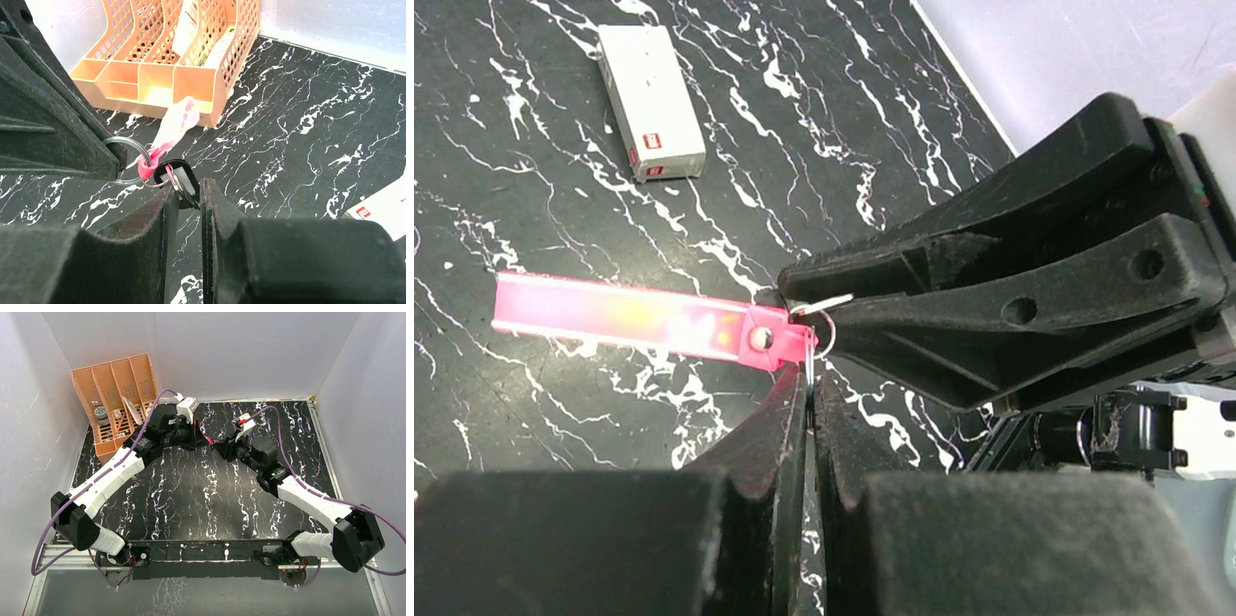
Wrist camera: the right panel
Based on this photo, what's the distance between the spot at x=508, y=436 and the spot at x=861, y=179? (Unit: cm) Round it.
38 cm

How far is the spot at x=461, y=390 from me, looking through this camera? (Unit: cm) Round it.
32 cm

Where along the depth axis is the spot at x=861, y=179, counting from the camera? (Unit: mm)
509 mm

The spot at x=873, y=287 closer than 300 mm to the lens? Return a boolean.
true

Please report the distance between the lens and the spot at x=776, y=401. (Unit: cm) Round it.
11 cm

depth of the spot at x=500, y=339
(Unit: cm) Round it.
34 cm

